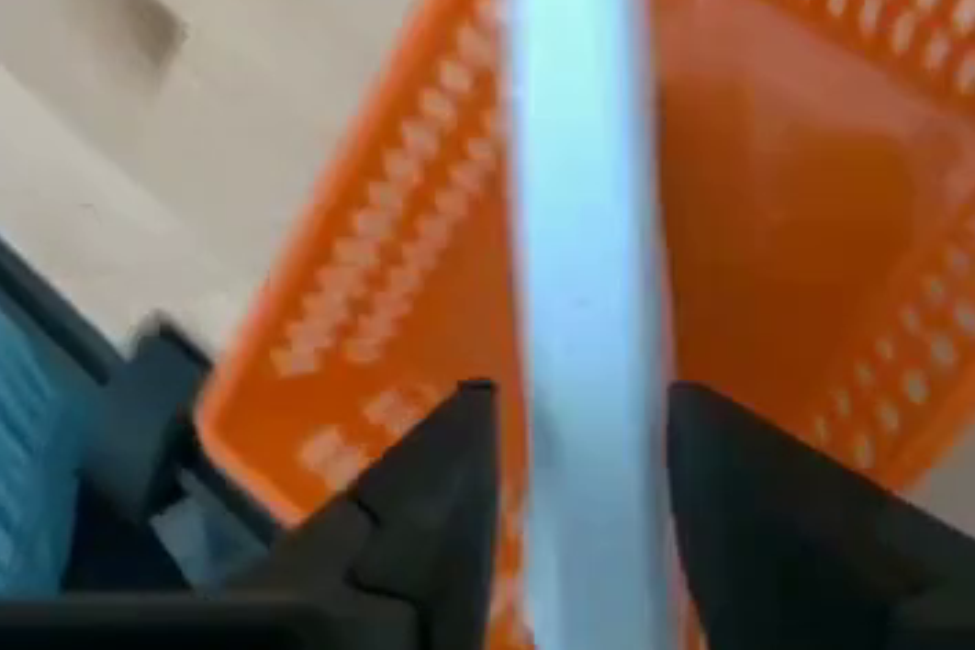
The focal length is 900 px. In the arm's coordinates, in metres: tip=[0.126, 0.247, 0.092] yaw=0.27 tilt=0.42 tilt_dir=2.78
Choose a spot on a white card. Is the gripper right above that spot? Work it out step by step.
White card: pixel (571, 122)
Going straight down, the gripper lands at: (579, 416)
Error right in the image ≈ -0.003 m
Error up in the image ≈ 0.035 m
Image right, in the arm's axes = (cos(yaw), sin(yaw)) = (cos(0.27), sin(0.27)) = (0.964, 0.267)
Image up, in the arm's axes = (-sin(yaw), cos(yaw)) = (-0.267, 0.964)
Move = error right · image right + error up · image up = -0.003 · (0.964, 0.267) + 0.035 · (-0.267, 0.964) = (-0.012, 0.033) m
New position = tip + move = (0.126, 0.247) + (-0.012, 0.033) = (0.114, 0.280) m
Distance to move = √((-0.012)² + 0.033²) = 0.035 m
Lined up (within 0.02 m)? 0.035 ≥ 0.02, so no
